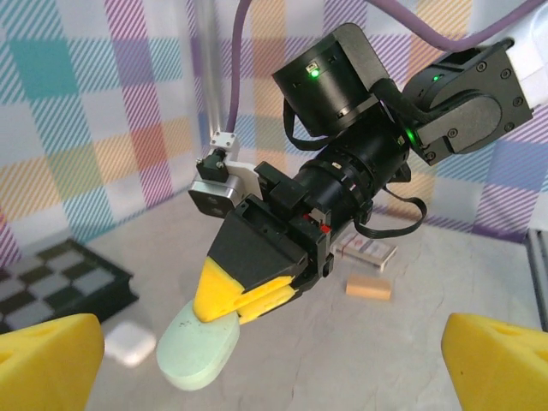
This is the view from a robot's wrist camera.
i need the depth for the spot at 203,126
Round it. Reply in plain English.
The camera is 90 cm from the spot at 203,126.
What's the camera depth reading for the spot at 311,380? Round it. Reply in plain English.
Looks like 36 cm.
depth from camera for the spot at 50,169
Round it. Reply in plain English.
57 cm or so.
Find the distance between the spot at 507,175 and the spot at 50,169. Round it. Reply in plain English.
Around 83 cm, point to point.
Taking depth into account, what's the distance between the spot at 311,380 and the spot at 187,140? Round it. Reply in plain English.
They're about 66 cm apart.
